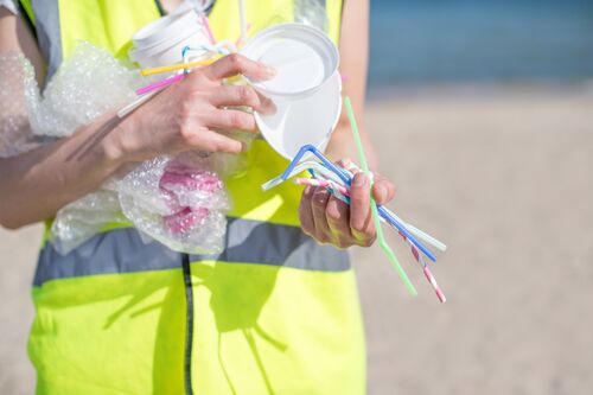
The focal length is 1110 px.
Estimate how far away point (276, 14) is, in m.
1.228
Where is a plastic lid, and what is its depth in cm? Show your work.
Pixel: (293, 58)
Edges: (241, 51), (337, 64)
Size in the image = √((337 − 241)² + (64 − 51)²) = 97 px
Actual size ≈ 10.1 cm
Distance = focal length × actual size ÷ size in the image = 1110 × 10.1 ÷ 97 = 115.6 cm
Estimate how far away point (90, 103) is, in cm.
120.7
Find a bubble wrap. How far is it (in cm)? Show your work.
Pixel: (138, 192)
Edges: (12, 62), (221, 249)
Size in the image = √((221 − 12)² + (249 − 62)²) = 280 px
Actual size ≈ 30.1 cm
Distance = focal length × actual size ÷ size in the image = 1110 × 30.1 ÷ 280 = 119.3 cm
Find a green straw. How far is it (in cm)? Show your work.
Pixel: (375, 205)
Edges: (344, 99), (413, 295)
Size in the image = √((413 − 344)² + (295 − 99)²) = 208 px
Actual size ≈ 19.6 cm
Distance = focal length × actual size ÷ size in the image = 1110 × 19.6 ÷ 208 = 104.6 cm
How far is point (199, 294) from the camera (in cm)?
119.0
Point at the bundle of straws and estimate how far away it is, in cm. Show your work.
Pixel: (378, 211)
Edges: (303, 147), (445, 297)
Size in the image = √((445 − 303)² + (297 − 147)²) = 207 px
Actual size ≈ 20.0 cm
Distance = focal length × actual size ÷ size in the image = 1110 × 20.0 ÷ 207 = 107.2 cm
